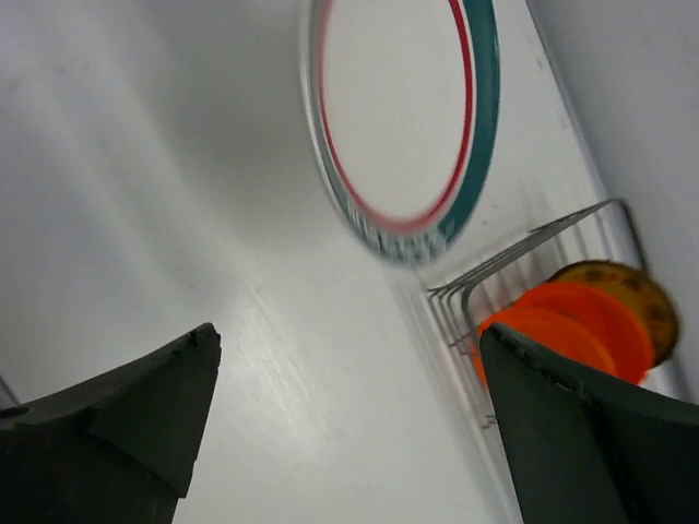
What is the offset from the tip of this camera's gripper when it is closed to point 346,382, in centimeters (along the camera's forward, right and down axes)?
(30.1, -0.6, 10.0)

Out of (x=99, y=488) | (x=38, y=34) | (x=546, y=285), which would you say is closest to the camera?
(x=99, y=488)

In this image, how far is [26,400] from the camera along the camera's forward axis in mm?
338

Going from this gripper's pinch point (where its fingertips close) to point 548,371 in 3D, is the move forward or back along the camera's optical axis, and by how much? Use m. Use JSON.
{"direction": "back", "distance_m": 0.050}

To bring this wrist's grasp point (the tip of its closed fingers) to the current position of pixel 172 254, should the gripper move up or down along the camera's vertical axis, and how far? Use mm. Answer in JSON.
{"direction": "up", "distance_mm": 32}

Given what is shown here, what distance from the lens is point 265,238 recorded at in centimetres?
41.6

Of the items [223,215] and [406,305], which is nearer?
[223,215]

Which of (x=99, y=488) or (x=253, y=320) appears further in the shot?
(x=253, y=320)

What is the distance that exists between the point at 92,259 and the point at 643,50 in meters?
0.66

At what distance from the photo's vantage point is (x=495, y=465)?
0.53 meters

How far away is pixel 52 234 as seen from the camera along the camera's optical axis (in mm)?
345

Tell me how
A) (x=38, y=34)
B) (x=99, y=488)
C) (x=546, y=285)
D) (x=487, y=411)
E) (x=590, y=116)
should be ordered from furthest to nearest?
(x=590, y=116)
(x=487, y=411)
(x=546, y=285)
(x=38, y=34)
(x=99, y=488)

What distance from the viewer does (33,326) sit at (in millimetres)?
340

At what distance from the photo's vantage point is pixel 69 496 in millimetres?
70

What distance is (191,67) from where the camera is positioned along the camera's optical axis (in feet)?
1.28

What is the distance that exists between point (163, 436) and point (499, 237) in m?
0.49

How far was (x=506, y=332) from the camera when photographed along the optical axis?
131mm

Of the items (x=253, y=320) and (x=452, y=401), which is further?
(x=452, y=401)

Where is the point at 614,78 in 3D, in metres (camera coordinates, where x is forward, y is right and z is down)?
(0.567, 0.347, -0.250)

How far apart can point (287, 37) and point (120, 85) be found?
0.17 metres

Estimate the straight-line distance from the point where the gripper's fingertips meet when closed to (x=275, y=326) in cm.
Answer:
28.4

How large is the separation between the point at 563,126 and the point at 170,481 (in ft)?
2.07

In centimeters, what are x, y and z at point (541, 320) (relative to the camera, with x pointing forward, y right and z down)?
(43.8, 19.1, 5.7)

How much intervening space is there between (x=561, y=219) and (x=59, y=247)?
0.56 m

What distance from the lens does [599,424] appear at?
0.08m

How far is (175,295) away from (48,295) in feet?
0.31

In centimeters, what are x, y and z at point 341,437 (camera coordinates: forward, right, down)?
(44.7, -1.4, 18.0)
